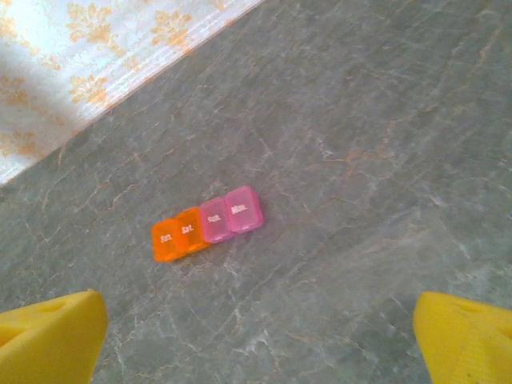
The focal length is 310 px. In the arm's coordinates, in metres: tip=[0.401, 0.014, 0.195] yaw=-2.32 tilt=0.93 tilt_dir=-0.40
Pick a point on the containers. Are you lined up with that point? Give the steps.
Containers: at (208, 222)
Where the gripper would land if it went straight down: (354, 316)
Offset right in the image ≈ -0.121 m
Offset up in the image ≈ 0.083 m
Image right, in the arm's axes = (cos(yaw), sin(yaw)) = (cos(-2.32), sin(-2.32)) = (-0.681, -0.732)
Image up, in the arm's axes = (-sin(yaw), cos(yaw)) = (0.732, -0.681)
Move = offset right × image right + offset up × image up = -0.121 × (-0.681, -0.732) + 0.083 × (0.732, -0.681) = (0.143, 0.032) m
Target = tip + move = (0.401, 0.014) + (0.143, 0.032) = (0.544, 0.046) m
Length of the move = √(0.143² + 0.032²) = 0.147 m
Lined up (within 0.02 m)? 0.147 ≥ 0.02, so no
